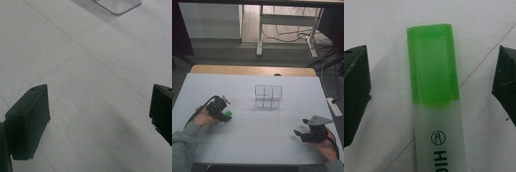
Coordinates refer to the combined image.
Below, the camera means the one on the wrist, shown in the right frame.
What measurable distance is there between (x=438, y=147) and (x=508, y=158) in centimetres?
4.2

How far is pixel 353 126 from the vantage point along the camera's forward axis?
0.081 metres

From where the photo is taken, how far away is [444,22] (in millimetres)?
115

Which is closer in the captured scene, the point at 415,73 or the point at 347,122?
the point at 347,122

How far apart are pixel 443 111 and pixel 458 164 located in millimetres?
26

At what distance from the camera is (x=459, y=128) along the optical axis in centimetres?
10.2

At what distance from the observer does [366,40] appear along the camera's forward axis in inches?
4.47

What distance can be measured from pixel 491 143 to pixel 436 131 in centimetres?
3.5

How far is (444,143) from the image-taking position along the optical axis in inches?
3.91

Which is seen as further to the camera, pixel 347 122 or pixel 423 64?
pixel 423 64

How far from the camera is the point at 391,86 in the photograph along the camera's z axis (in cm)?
11.3

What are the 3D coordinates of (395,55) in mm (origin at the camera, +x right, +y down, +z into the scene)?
(-19, -17, 114)

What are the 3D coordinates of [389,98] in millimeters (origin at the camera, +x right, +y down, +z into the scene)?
(-23, 7, 113)

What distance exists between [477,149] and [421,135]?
0.113 ft

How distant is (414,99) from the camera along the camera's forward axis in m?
0.102

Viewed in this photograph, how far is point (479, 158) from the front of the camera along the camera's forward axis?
0.372 ft
